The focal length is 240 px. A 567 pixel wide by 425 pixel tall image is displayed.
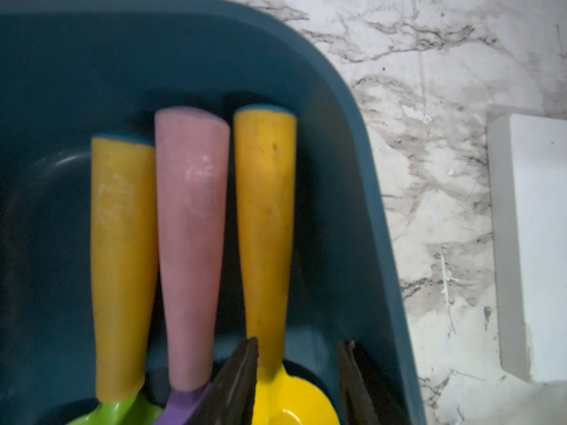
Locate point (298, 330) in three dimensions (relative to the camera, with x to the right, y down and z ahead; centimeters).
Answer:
(0.8, 5.9, 12.5)

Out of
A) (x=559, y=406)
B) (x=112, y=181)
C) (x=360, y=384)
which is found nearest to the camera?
(x=360, y=384)

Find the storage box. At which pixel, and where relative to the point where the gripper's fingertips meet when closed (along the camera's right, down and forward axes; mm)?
(340, 221), offset (16, -49, -3)

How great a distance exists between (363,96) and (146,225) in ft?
0.459

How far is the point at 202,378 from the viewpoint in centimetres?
10.6

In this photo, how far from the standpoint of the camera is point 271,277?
102 mm

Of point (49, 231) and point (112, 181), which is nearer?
point (112, 181)

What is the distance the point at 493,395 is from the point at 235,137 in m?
0.202

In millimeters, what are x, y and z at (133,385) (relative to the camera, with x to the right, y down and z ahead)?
(-65, 71, 106)

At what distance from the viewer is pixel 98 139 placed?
0.092m

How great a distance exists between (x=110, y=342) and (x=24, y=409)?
0.053 meters

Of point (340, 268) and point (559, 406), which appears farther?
point (559, 406)

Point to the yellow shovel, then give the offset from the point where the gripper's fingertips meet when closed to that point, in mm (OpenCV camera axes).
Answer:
[265,221], offset (-13, -49, 4)

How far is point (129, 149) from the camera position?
0.307ft

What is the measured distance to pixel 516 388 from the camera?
0.449 ft

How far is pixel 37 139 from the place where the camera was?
11.1 cm

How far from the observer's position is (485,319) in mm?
140

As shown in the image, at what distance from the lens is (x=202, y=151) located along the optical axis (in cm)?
9.2

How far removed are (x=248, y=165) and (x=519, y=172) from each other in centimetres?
16.4
